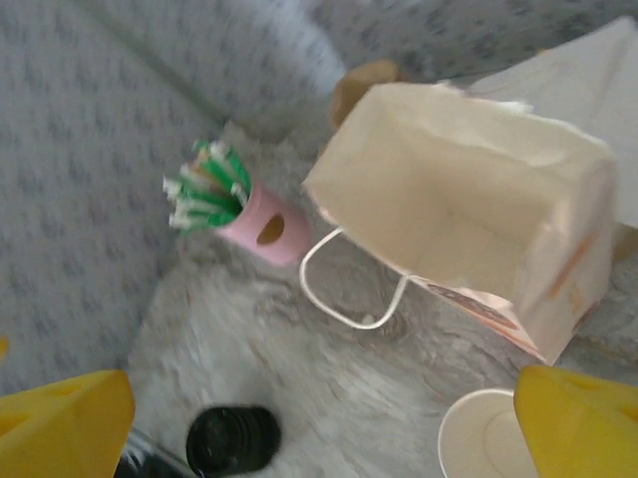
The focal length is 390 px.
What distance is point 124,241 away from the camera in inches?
33.34

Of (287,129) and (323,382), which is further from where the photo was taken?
(287,129)

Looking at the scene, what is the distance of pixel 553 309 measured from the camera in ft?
0.942

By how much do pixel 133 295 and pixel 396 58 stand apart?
0.735 m

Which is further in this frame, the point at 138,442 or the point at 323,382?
the point at 138,442

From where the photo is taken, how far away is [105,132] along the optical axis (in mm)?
798

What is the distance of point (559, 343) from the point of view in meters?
0.378

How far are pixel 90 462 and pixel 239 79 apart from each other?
881 mm

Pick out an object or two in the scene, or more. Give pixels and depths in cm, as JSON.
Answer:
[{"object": "open printed paper bag", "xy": [469, 209], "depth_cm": 49.5}]

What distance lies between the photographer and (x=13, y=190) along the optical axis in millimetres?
678

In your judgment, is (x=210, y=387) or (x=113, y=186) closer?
(x=210, y=387)

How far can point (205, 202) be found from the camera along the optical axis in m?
0.572

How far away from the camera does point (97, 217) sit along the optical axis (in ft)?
2.614

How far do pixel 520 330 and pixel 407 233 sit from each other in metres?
0.245

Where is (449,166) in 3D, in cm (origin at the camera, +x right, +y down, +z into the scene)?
(13.3, -7.5, 40.1)

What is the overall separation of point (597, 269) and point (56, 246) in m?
0.848

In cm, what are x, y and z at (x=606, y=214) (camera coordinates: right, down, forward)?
(19.8, -1.7, 26.6)

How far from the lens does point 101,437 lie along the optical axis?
82mm
